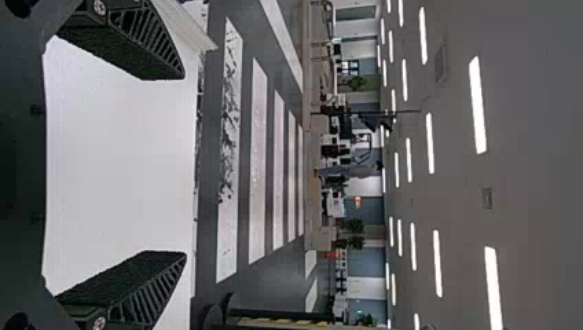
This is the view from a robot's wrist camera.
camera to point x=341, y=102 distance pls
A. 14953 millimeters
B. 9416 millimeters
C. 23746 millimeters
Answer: B
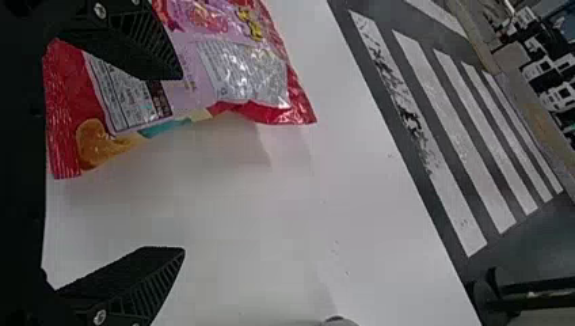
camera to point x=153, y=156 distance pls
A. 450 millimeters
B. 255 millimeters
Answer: B
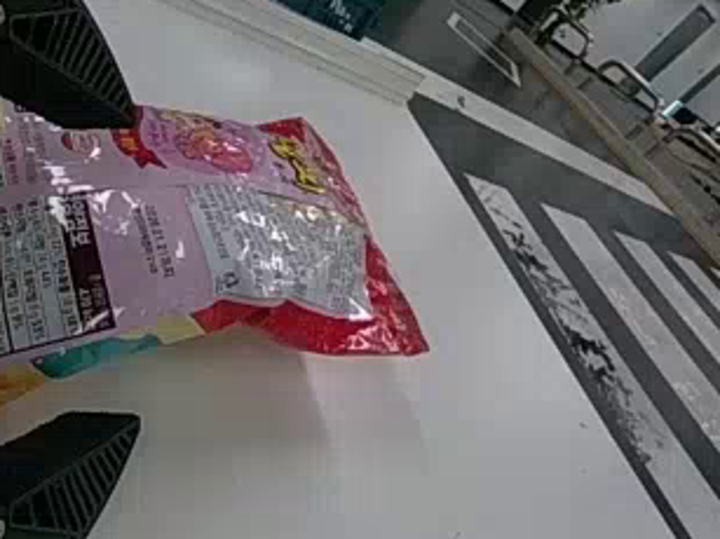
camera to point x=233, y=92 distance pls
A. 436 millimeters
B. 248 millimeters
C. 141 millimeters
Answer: A
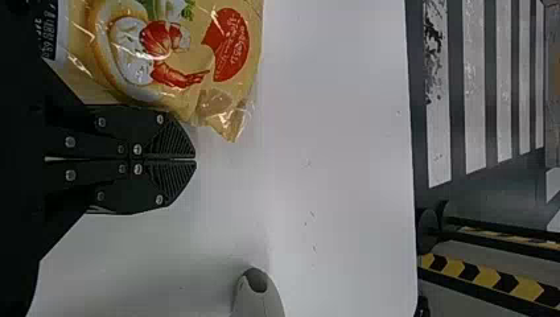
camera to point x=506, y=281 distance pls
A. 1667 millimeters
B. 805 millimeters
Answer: A
